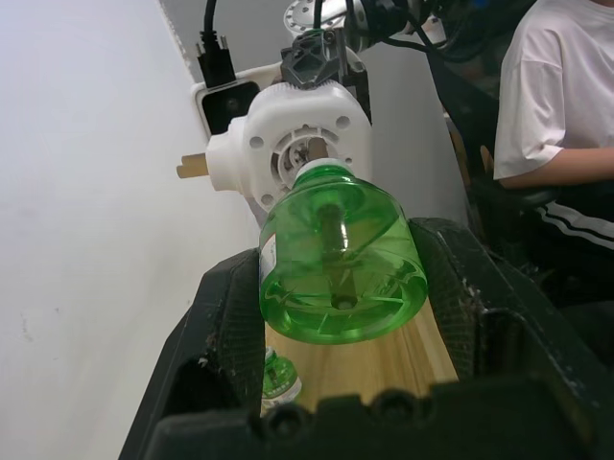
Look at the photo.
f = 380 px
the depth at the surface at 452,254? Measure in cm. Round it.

Somewhere near 8 centimetres.

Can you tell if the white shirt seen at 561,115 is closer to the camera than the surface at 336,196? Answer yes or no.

no

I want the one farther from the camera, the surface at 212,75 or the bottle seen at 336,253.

It's the surface at 212,75.

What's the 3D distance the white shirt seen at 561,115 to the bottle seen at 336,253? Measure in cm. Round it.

That's roughly 85 centimetres.

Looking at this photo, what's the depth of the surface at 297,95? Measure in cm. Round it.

Estimated at 14 centimetres.

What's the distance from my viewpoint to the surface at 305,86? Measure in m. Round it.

It's roughly 0.15 metres from the lens.

